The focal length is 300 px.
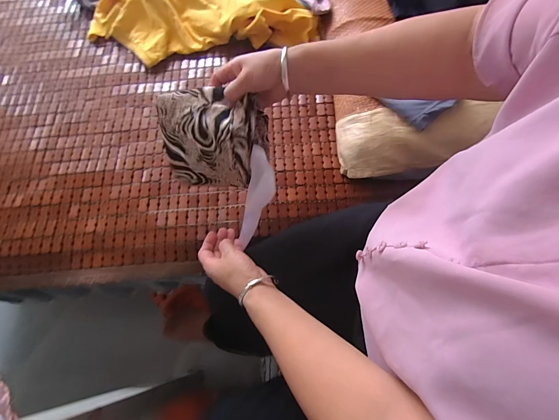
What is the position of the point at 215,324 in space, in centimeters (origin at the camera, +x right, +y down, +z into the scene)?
(-13.1, 23.2, 61.1)

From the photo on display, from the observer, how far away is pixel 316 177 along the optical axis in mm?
548

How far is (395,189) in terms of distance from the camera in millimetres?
536

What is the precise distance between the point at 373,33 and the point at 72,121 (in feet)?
1.915

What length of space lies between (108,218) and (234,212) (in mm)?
217

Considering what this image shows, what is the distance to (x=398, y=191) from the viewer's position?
0.535m

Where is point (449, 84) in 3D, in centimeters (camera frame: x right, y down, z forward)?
(19.1, -14.1, 33.7)

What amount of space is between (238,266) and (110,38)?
62.1 centimetres

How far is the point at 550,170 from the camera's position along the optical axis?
0.174m

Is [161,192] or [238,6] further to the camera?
[238,6]

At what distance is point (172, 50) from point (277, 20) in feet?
0.761

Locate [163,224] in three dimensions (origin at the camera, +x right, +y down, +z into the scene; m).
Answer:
(-0.199, 0.025, 0.514)

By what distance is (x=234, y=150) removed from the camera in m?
0.396

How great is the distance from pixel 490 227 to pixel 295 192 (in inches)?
14.30

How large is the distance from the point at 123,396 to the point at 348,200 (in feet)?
1.552

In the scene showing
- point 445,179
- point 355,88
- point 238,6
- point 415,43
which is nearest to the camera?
point 445,179

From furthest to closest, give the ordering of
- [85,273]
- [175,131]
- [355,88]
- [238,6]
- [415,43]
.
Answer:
[238,6], [85,273], [175,131], [355,88], [415,43]

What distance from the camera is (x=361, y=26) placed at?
0.586 meters

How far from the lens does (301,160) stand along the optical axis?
1.839ft

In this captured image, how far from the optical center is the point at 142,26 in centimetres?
65.2

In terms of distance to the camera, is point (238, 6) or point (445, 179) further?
point (238, 6)

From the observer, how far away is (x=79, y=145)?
582mm

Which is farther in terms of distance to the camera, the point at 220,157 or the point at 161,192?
the point at 161,192
